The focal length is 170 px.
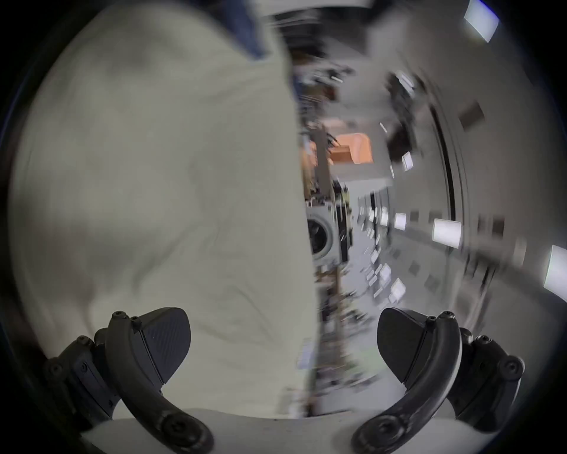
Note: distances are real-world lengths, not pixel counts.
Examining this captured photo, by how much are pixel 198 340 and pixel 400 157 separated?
673.1 centimetres

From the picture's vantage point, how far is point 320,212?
5.027 feet

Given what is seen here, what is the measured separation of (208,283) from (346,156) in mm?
6652

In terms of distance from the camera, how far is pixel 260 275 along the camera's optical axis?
36.3cm

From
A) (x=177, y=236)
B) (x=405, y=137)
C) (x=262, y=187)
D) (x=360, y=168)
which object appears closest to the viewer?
(x=177, y=236)

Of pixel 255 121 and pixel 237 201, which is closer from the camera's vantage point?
pixel 237 201

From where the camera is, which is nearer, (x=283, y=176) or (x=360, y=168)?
(x=283, y=176)

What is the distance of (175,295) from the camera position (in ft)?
0.518

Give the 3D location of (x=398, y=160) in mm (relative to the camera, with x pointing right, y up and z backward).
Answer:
(4174, 2436, -4861)

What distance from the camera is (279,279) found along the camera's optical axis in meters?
0.465

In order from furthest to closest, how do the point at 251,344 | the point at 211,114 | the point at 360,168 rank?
the point at 360,168, the point at 251,344, the point at 211,114

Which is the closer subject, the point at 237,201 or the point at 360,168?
the point at 237,201

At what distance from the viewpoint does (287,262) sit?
1.832 ft

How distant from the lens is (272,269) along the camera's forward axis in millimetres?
427

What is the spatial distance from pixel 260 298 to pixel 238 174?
263 mm

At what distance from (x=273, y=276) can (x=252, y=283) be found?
105 mm

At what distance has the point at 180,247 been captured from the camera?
17.5 cm

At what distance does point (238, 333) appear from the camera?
25.2cm

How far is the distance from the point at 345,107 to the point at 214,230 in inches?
261.10

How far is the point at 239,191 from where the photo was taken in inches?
12.08

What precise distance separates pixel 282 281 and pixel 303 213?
0.465m

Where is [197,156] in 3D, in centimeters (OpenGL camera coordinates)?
(-11.9, 9.8, -20.0)

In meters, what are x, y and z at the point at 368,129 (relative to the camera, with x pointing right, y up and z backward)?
(3.233, 3.739, -5.196)
